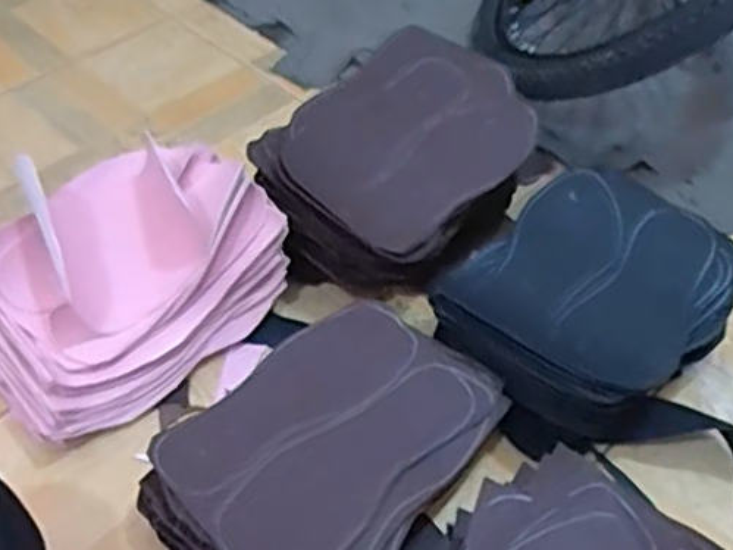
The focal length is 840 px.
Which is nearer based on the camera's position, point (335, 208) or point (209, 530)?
point (209, 530)

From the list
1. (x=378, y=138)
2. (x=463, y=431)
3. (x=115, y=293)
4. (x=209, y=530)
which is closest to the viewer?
(x=209, y=530)

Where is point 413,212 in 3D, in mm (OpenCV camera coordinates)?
(44, -58, 787)

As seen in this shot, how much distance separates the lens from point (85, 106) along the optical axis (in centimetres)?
102.6

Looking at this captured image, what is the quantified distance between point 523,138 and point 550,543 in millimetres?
412

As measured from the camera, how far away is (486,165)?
2.659ft

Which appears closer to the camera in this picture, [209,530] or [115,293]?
[209,530]

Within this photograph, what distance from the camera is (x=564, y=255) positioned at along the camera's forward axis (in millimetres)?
771

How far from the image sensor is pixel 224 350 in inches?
30.38

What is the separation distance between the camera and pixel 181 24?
43.87 inches

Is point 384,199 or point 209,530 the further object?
point 384,199

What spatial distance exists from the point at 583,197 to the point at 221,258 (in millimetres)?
350

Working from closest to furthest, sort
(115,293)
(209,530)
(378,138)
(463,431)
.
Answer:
1. (209,530)
2. (463,431)
3. (115,293)
4. (378,138)

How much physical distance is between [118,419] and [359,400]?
0.684 feet

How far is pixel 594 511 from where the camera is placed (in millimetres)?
574

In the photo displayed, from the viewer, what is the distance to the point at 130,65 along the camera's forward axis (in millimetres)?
1066

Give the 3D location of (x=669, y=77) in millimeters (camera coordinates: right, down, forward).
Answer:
(381, -249, 1052)

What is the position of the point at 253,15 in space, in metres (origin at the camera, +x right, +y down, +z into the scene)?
(-0.154, -0.353, 1.148)

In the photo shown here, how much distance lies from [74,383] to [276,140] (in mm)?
301

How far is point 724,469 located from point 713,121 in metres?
0.501

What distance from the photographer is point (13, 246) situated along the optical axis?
729 mm

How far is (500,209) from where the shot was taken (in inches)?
34.30

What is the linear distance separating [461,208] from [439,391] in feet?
0.644
